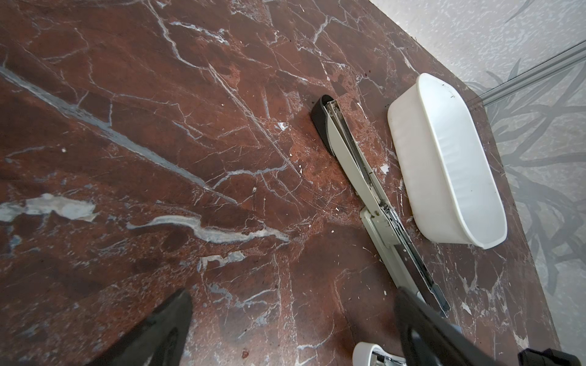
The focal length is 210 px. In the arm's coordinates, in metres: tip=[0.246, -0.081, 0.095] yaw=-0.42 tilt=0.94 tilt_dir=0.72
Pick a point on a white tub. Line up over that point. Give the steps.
White tub: pixel (454, 200)
Spot straight below the gripper: (235, 285)
Offset right in the image ≈ 0.244 m
Offset up in the image ≈ 0.082 m
Image right, in the arm's axes = (cos(yaw), sin(yaw)) = (cos(-0.42), sin(-0.42)) = (0.913, -0.408)
Image up, in the arm's axes = (-sin(yaw), cos(yaw)) = (0.408, 0.913)
Move = offset right × image right + offset up × image up = 0.244 × (0.913, -0.408) + 0.082 × (0.408, 0.913) = (0.256, -0.025) m
Target = tip + move = (0.246, -0.081) + (0.256, -0.025) = (0.502, -0.106) m
Length of the move = √(0.256² + (-0.025)²) = 0.257 m
Lined up to begin with (within 0.02 m)? 0.257 ≥ 0.02, so no
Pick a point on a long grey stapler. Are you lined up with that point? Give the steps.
Long grey stapler: pixel (397, 252)
Spot straight below the gripper: (235, 285)
Offset right in the image ≈ 0.186 m
Offset up in the image ≈ 0.026 m
Image right, in the arm's axes = (cos(yaw), sin(yaw)) = (cos(-0.42), sin(-0.42)) = (0.913, -0.408)
Image up, in the arm's axes = (-sin(yaw), cos(yaw)) = (0.408, 0.913)
Move = offset right × image right + offset up × image up = 0.186 × (0.913, -0.408) + 0.026 × (0.408, 0.913) = (0.180, -0.052) m
Target = tip + move = (0.246, -0.081) + (0.180, -0.052) = (0.426, -0.133) m
Length of the move = √(0.180² + (-0.052)²) = 0.187 m
Lined up (within 0.02 m)? 0.187 ≥ 0.02, so no
